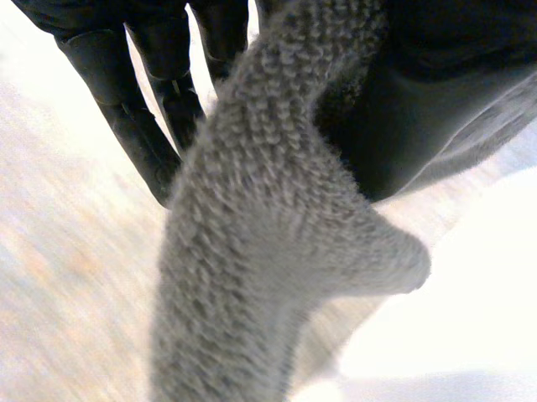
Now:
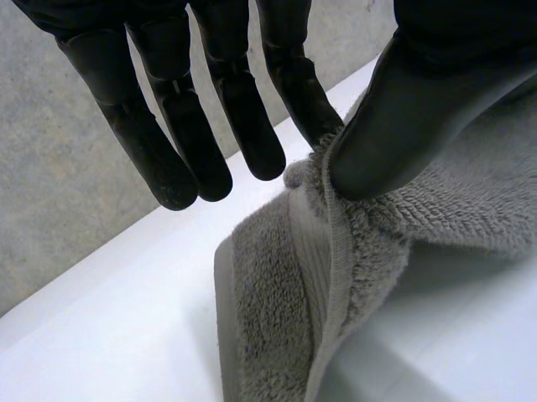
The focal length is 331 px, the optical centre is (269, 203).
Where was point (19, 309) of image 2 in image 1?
out of view
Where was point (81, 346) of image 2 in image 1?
out of view
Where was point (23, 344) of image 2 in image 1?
out of view
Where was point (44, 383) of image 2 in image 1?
out of view
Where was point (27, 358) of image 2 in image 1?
out of view
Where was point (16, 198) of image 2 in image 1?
out of view
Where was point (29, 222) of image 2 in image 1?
out of view
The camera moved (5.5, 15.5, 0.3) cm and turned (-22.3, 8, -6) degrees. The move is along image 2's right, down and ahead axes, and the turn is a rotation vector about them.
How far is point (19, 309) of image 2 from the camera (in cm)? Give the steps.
In image 1: out of view, so can't triangulate
Depth ~ 52.9 cm
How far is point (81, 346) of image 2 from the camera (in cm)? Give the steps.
In image 1: out of view, so can't triangulate
Depth ~ 35.5 cm
